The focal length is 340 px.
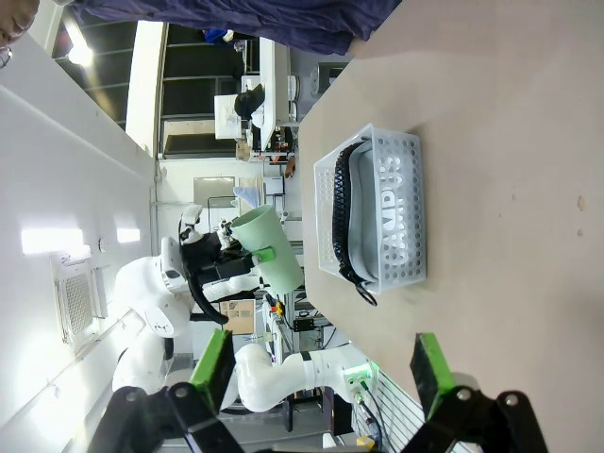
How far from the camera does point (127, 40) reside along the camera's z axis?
4.23 metres

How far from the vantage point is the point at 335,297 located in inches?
38.64

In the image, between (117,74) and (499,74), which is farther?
(117,74)

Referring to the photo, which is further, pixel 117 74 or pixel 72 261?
pixel 117 74

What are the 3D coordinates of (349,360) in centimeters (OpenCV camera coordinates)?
(17.3, 39.0, 103.7)

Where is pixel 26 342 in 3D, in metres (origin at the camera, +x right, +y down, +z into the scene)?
(-2.026, 0.793, 1.951)

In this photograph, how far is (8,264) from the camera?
191.9 centimetres

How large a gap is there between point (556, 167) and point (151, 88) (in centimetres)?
543.8

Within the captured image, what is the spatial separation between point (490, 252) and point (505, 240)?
29 mm

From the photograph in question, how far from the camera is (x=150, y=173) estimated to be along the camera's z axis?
5295 mm

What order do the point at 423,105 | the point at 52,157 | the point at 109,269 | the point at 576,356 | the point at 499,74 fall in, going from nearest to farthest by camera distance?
the point at 576,356 → the point at 499,74 → the point at 423,105 → the point at 52,157 → the point at 109,269

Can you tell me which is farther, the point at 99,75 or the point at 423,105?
the point at 99,75

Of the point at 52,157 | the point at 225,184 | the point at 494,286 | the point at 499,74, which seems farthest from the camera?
the point at 225,184

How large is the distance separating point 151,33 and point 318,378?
212.51 inches

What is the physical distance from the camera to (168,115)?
5.01m

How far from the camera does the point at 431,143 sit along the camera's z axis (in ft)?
1.44

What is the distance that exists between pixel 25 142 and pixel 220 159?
3.46 meters

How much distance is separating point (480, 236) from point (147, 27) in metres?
5.68

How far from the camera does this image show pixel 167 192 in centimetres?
546.3

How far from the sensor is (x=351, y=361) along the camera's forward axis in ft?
3.39

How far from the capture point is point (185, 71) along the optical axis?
4.86 meters

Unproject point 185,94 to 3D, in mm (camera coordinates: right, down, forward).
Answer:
(-1738, -2258, 4966)

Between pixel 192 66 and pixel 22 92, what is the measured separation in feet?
10.60
